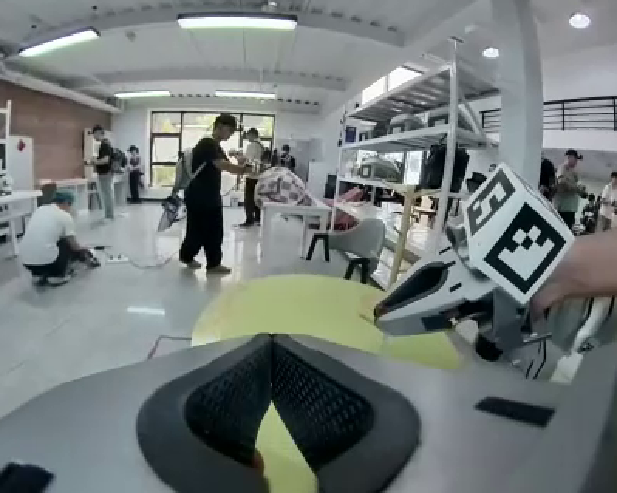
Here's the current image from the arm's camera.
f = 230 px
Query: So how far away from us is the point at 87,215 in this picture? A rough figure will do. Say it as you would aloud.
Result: Three hundred forty-one centimetres
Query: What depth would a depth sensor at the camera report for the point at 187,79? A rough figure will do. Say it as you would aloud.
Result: Three hundred twenty-four centimetres
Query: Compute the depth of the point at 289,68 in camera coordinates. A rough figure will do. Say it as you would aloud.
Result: Three hundred forty-four centimetres
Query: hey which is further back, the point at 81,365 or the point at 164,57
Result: The point at 164,57
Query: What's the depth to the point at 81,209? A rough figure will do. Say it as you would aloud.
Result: Three hundred forty-six centimetres
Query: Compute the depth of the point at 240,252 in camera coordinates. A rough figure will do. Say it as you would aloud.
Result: Two hundred ninety-one centimetres
